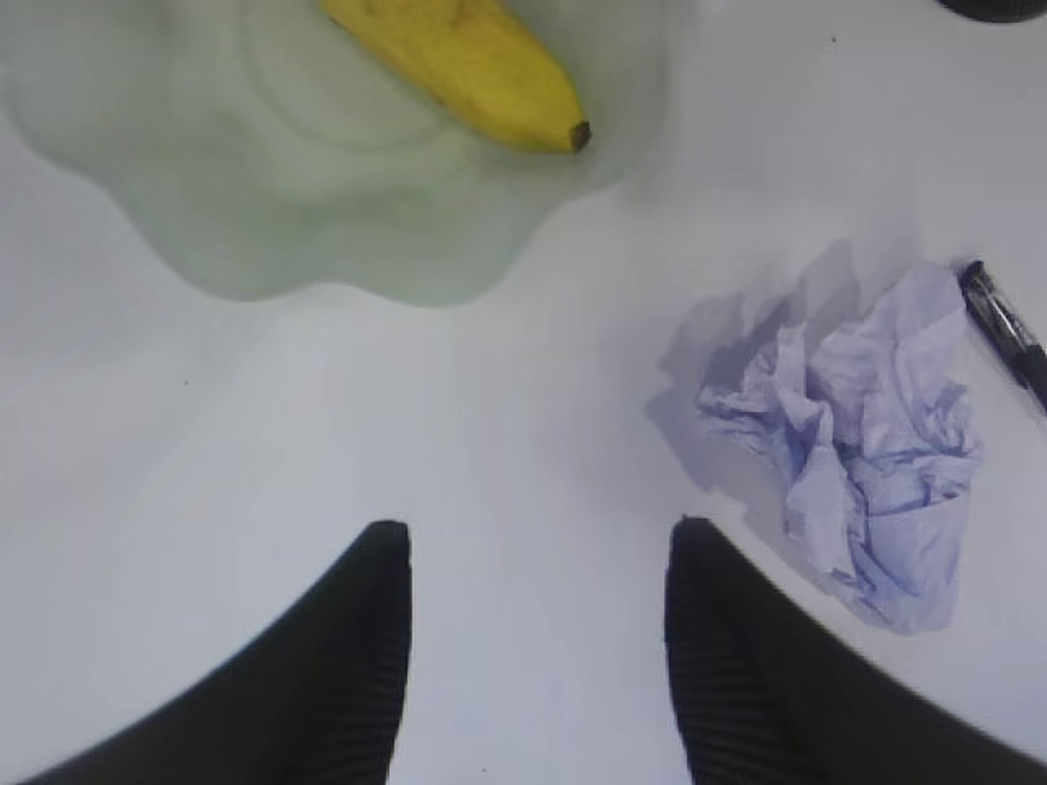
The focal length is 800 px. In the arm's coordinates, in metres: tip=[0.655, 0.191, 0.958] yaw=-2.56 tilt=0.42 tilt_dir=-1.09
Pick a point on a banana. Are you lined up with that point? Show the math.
Banana: at (463, 49)
Going straight down, the gripper lands at: (512, 474)
Error right in the picture ≈ -0.019 m
Error up in the picture ≈ 0.137 m
Picture right, in the arm's axes = (cos(yaw), sin(yaw)) = (cos(-2.56), sin(-2.56)) = (-0.836, -0.549)
Picture up, in the arm's axes = (-sin(yaw), cos(yaw)) = (0.549, -0.836)
Move = error right · picture right + error up · picture up = -0.019 · (-0.836, -0.549) + 0.137 · (0.549, -0.836) = (0.091, -0.104) m
Target = tip + move = (0.655, 0.191) + (0.091, -0.104) = (0.746, 0.087) m
Length of the move = √(0.091² + (-0.104)²) = 0.138 m
Lined up (within 0.02 m)? 0.138 ≥ 0.02, so no
